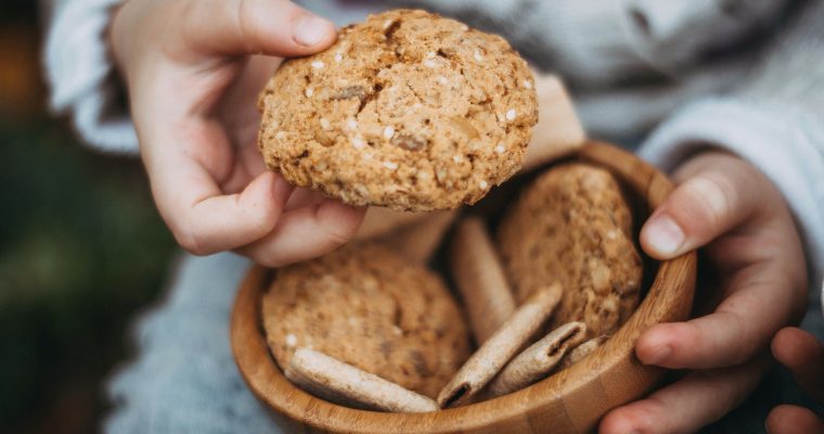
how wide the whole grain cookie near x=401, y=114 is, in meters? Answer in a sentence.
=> Edge to edge, the whole grain cookie near x=401, y=114 spans 0.073 m.
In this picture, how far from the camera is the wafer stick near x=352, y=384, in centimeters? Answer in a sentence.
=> Looking through the camera, the wafer stick near x=352, y=384 is about 28.0 cm away.
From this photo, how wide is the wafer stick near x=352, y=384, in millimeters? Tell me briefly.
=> In reality, the wafer stick near x=352, y=384 is 10 mm wide.
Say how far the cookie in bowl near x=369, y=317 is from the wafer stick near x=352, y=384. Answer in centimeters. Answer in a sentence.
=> The distance from the cookie in bowl near x=369, y=317 to the wafer stick near x=352, y=384 is 3.7 cm.
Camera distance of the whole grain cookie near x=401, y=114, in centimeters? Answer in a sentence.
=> From the viewpoint of this photo, the whole grain cookie near x=401, y=114 is 26.6 cm away.
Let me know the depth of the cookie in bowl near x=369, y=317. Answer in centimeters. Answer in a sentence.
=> The distance between the lens and the cookie in bowl near x=369, y=317 is 31.4 cm.
